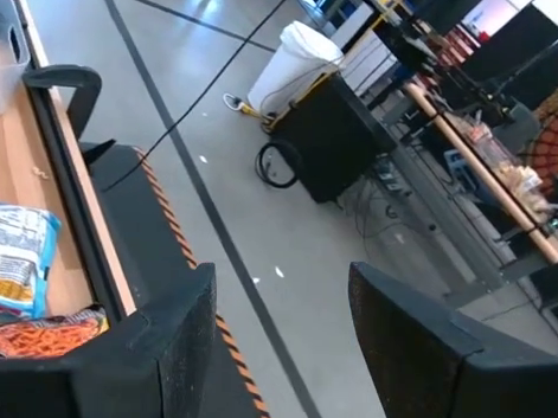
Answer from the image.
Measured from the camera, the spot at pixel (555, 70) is 325 cm away.
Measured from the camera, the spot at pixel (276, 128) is 241 cm away.
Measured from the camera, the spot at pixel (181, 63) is 247 cm away.
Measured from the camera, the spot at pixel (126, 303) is 37 cm away.
